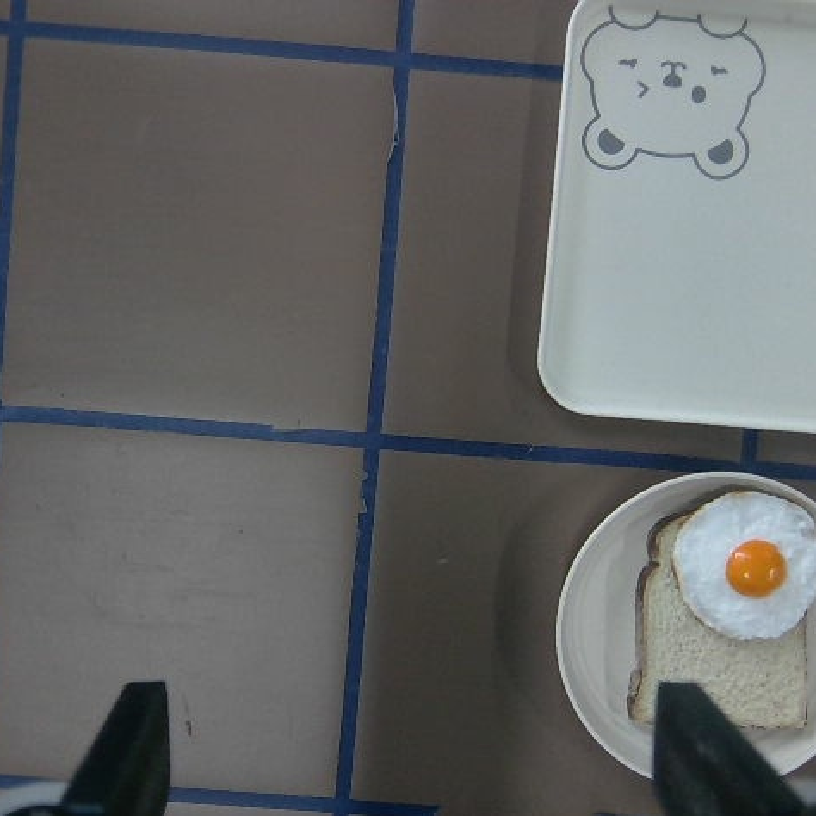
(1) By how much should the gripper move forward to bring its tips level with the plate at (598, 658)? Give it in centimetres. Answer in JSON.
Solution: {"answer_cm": 33.0}
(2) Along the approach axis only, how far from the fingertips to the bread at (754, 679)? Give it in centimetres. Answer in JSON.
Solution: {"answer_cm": 31.8}
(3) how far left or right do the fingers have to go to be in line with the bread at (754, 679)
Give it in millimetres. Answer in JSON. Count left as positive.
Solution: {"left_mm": -242}
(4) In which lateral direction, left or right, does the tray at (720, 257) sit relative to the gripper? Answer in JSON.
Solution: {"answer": "right"}
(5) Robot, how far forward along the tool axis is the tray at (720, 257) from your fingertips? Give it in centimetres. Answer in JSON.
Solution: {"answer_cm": 35.4}
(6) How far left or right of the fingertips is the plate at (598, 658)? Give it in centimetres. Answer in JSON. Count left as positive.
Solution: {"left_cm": -14.8}
